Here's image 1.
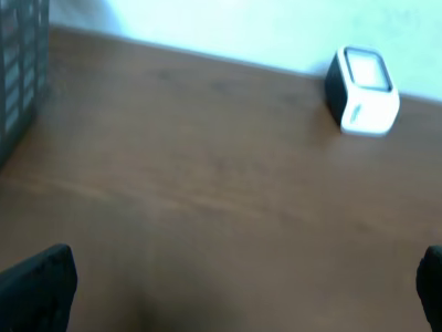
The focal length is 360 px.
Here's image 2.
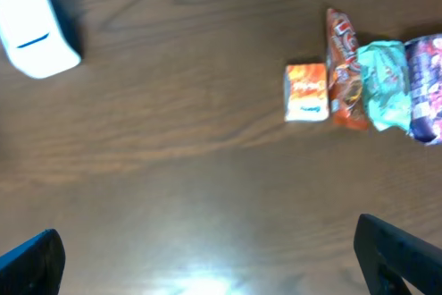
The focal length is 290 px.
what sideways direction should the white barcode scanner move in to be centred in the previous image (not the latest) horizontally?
left
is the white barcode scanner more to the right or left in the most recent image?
left
